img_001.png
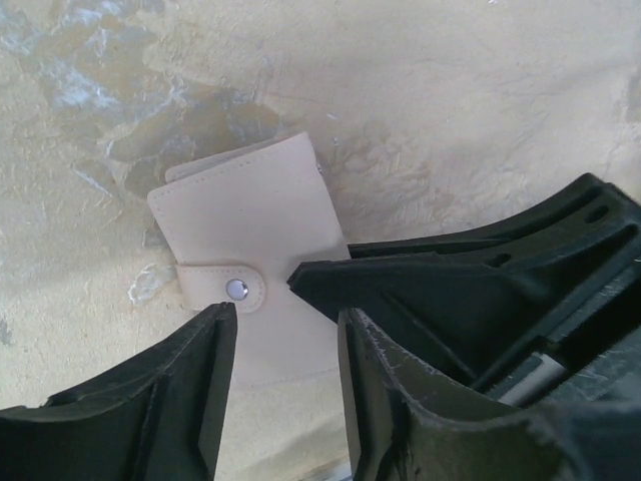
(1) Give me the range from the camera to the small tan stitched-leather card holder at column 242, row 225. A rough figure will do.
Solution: Its depth is about 0.18 m.
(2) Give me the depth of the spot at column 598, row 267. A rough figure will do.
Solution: Close to 0.14 m.
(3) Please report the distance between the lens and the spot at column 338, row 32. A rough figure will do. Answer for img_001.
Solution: Looks like 0.23 m.
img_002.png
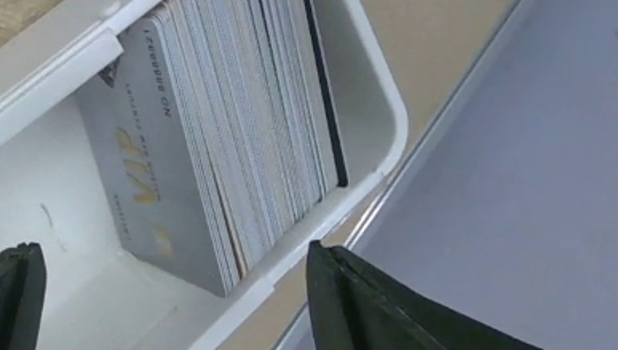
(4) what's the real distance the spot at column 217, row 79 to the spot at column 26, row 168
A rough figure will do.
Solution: I'd say 0.07 m.
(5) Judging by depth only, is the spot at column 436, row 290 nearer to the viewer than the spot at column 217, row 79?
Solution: Nope.
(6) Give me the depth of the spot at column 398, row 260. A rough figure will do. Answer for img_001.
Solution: I'd say 0.17 m.
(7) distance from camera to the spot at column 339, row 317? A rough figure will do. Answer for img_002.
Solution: Approximately 0.13 m.
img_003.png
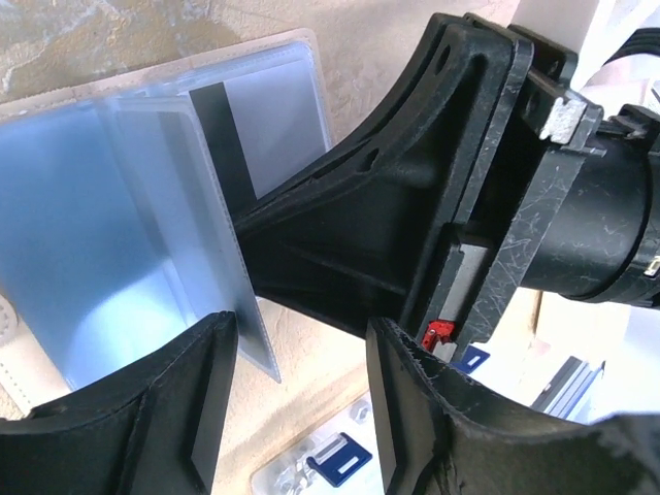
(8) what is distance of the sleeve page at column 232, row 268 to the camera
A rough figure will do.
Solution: Maybe 0.13 m.
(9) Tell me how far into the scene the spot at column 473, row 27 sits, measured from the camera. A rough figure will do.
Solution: Around 0.12 m.
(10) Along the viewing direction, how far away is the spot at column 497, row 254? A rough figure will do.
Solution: Roughly 0.12 m.
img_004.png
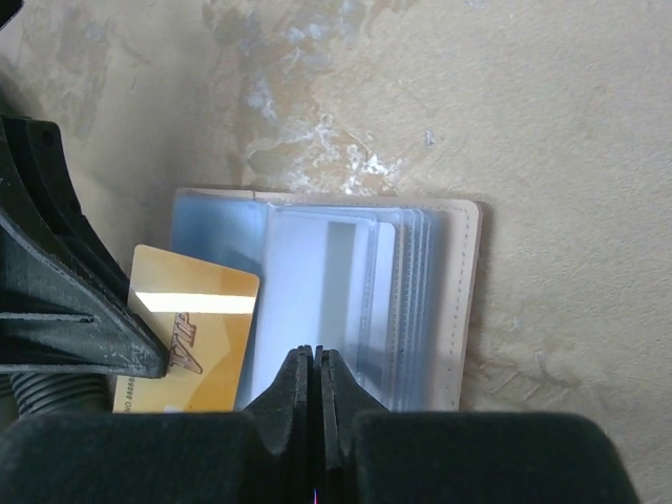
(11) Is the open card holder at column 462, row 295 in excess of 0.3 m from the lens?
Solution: Nope.
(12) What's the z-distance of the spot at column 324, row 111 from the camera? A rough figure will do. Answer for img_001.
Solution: That's 0.23 m.
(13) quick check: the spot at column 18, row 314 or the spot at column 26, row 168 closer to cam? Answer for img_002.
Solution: I'd say the spot at column 18, row 314.
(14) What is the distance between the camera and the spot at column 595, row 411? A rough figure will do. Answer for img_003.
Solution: That's 0.74 m.
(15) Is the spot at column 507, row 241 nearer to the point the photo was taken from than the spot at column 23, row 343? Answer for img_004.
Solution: Yep.
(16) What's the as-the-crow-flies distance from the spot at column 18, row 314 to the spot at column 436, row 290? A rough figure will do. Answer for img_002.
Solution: I'd say 0.26 m.
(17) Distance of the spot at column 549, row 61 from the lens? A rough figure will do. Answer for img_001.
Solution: Around 0.31 m.
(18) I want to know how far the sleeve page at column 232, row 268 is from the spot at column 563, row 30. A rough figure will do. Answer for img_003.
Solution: Approximately 0.11 m.
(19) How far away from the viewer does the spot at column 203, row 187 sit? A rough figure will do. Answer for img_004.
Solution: Approximately 0.23 m.
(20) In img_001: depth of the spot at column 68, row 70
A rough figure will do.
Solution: Looks like 0.18 m.
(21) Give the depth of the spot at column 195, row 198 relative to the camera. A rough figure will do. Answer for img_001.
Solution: Around 0.18 m.
